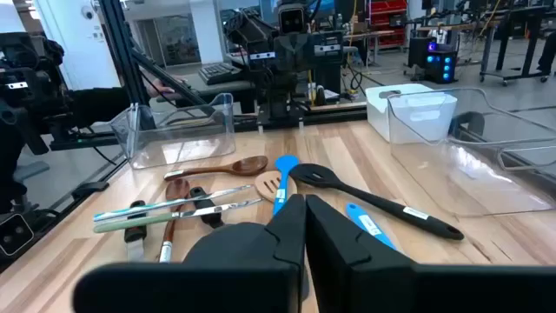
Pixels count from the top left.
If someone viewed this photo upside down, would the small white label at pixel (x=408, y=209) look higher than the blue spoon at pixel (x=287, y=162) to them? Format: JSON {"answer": "yes"}
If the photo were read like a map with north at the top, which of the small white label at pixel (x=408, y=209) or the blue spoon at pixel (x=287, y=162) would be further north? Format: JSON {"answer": "the blue spoon"}
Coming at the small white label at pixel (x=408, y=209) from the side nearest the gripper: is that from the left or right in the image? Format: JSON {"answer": "left"}
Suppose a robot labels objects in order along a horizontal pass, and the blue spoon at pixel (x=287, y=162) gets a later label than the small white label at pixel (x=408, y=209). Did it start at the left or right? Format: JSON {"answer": "right"}
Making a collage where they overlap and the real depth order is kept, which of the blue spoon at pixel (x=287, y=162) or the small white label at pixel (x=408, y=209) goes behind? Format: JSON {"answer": "the blue spoon"}
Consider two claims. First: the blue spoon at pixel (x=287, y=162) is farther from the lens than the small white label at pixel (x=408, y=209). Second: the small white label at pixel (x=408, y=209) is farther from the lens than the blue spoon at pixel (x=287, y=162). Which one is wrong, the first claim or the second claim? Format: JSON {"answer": "the second claim"}
